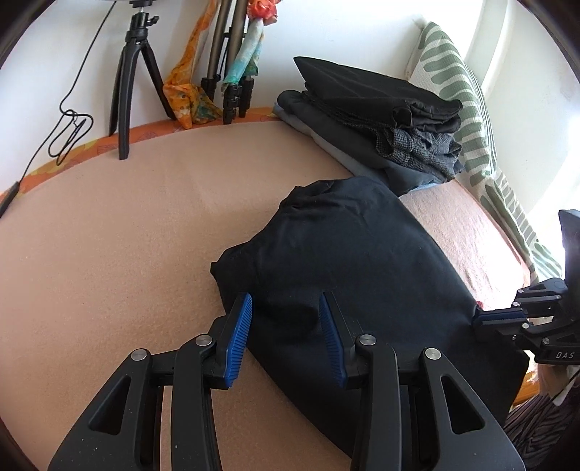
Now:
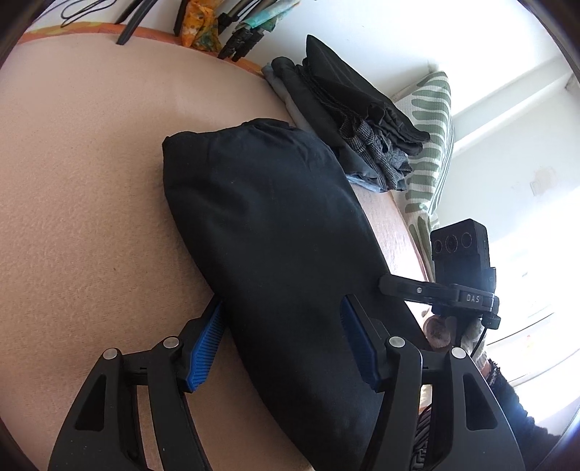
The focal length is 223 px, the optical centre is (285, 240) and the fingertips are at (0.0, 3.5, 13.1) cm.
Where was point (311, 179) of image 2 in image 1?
[369, 238]
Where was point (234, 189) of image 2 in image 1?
[295, 301]
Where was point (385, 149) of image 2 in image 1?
[428, 144]
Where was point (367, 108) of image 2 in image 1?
[392, 115]
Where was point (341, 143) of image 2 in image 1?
[385, 164]
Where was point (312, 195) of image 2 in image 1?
[373, 257]
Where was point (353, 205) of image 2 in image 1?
[420, 239]
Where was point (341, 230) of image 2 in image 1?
[414, 278]
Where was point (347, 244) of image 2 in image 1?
[422, 292]
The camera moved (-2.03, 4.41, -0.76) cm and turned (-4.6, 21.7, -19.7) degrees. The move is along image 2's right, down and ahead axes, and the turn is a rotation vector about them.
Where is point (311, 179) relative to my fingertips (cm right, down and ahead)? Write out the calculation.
Match in image 1: (369, 238)
Lens distortion: small
Corrected for the turn = (369, 238) rotated by (4.6, -21.7, 19.7) degrees = (281, 234)
Parallax in y = 234 − 179 = 55 px
Pixels from centre = 234 − 240 = -6 px
Depth = (focal length × move down − pixels from centre × move ahead) ÷ parallax = (223 × 4.41 − (-6) × (-0.76)) ÷ 55 = (983.43 − 4.56) ÷ 55 = 978.87 ÷ 55 = 17.8 cm
Right of the camera = (x − centre x) × depth ÷ focal length = (311 − 285) × 17.8 ÷ 223 = 2.1 cm
Down from the camera = (y − centre y) × depth ÷ focal length = (179 − 240) × 17.8 ÷ 223 = -4.9 cm
Offset = (right, down, depth) − fingertips = (2.1, -4.9, 17.8) − (0.0, 3.5, 13.1) = (2.1, -8.4, 4.7) cm
Would closing now pinch that exact spot? no
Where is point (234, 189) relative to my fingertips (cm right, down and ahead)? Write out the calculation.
Match in image 1: (295, 301)
Lens distortion: small
Corrected for the turn = (295, 301) rotated by (4.6, -21.7, 19.7) degrees = (190, 271)
Parallax in y = 271 − 189 = 82 px
Pixels from centre = 271 − 240 = 31 px
Depth = (focal length × move down − pixels from centre × move ahead) ÷ parallax = (223 × 4.41 − 31 × (-0.76)) ÷ 82 = (983.43 − (-23.56)) ÷ 82 = 1006.99 ÷ 82 = 12.3 cm
Right of the camera ≈ -3.0 cm
Down from the camera ≈ -2.9 cm
Offset = (right, down, depth) − fingertips = (-3.0, -2.9, 12.3) − (0.0, 3.5, 13.1) = (-3.0, -6.4, -0.8) cm
Would closing now pinch that exact spot? no
